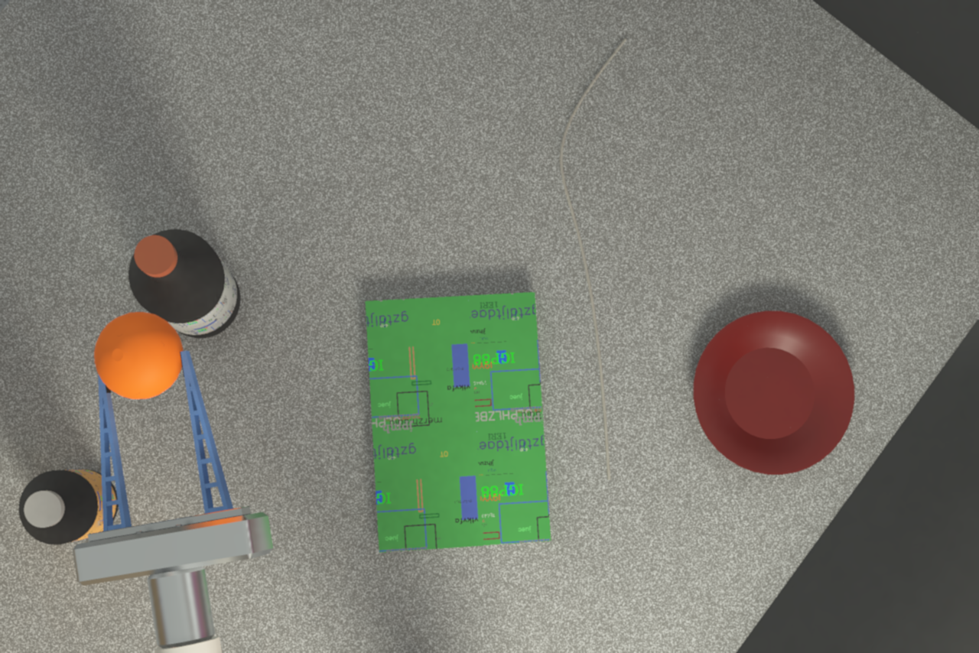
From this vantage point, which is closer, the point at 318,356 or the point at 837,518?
the point at 318,356

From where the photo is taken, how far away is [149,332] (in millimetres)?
1117

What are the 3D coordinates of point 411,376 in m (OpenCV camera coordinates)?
(-0.074, 0.048, 1.416)

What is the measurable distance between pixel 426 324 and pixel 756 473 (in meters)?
0.352

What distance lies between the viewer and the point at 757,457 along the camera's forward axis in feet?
4.718

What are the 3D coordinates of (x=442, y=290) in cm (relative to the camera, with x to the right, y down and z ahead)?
(-4.6, -3.5, 144.4)

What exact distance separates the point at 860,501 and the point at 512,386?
0.708 meters

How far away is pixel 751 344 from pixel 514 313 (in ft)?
0.772

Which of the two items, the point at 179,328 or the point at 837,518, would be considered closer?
the point at 179,328

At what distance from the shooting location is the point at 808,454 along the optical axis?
1.440 metres

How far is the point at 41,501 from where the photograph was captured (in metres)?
1.225

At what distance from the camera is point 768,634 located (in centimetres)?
189.7

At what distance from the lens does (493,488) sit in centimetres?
141.3

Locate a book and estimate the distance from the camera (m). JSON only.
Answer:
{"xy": [457, 422], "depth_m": 1.416}

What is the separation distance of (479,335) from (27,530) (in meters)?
0.447

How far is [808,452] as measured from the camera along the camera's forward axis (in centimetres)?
144.1

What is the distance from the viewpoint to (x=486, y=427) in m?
1.417
